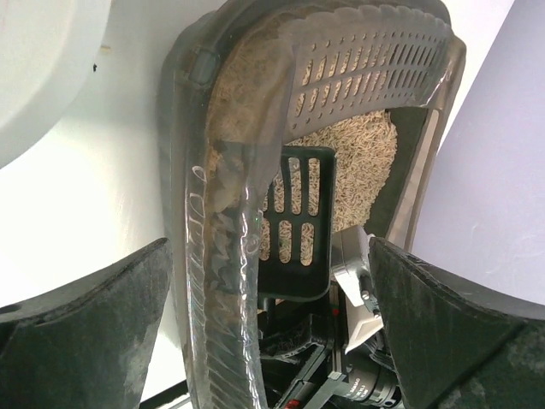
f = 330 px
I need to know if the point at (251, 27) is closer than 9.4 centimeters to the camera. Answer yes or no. no
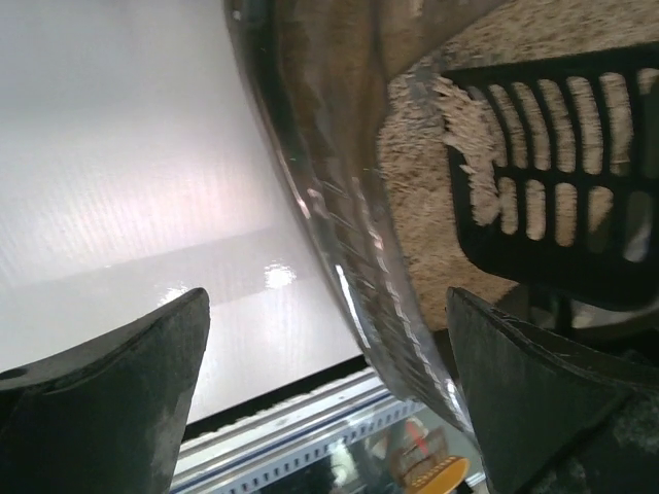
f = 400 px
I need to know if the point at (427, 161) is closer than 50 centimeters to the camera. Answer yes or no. yes
